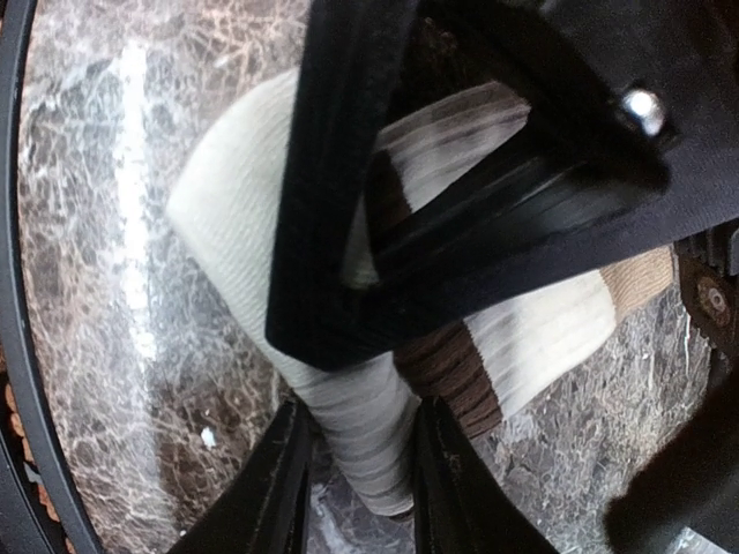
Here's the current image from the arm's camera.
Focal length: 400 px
What's the depth of pixel [564, 337] in this frame (cm)? No need to be exact. Answer in JSON. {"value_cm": 10}
What's the depth of pixel [671, 418] in this frame (cm)? No need to be exact. Answer in JSON. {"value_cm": 14}
What's the depth of pixel [157, 506] in this frame (cm)? No need to be exact. Answer in JSON. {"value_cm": 8}
What's the depth of pixel [120, 312] in this frame (cm)? No need to be exact. Answer in JSON. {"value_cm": 8}
